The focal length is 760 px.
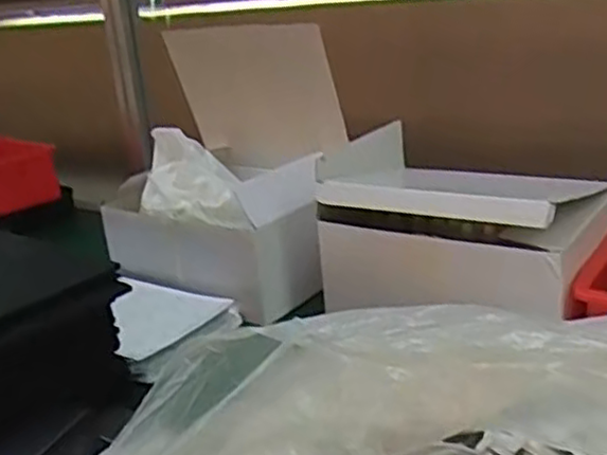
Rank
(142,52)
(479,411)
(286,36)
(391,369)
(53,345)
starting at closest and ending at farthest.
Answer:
(391,369)
(479,411)
(53,345)
(286,36)
(142,52)

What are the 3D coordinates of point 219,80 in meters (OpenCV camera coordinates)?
(-0.106, -0.185, 0.959)

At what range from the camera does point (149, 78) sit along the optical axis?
1.199m

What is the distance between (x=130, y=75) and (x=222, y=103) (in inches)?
10.40

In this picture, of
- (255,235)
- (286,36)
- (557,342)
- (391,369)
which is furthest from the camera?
(286,36)

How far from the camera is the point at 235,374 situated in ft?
1.437

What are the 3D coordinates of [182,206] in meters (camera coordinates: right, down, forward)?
(-0.136, -0.023, 0.854)

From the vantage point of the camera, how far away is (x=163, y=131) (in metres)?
0.875

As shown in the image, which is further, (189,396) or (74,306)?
(74,306)

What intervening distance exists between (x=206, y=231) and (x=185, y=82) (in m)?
0.269

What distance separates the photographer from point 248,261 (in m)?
0.779

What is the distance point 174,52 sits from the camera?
3.103ft

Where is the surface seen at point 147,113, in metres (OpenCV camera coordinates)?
(-0.248, -0.182, 1.211)

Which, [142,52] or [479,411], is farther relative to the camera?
[142,52]

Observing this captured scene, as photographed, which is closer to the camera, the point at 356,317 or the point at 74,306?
the point at 356,317

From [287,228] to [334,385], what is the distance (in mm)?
369

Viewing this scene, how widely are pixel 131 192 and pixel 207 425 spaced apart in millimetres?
510

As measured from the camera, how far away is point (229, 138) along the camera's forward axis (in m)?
1.005

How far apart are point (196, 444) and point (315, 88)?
0.522 metres

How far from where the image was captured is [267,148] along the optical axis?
3.216 ft

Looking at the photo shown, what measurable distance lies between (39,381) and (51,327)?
1.76 inches

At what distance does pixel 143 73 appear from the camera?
3.887 ft

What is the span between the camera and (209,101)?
98.2 centimetres
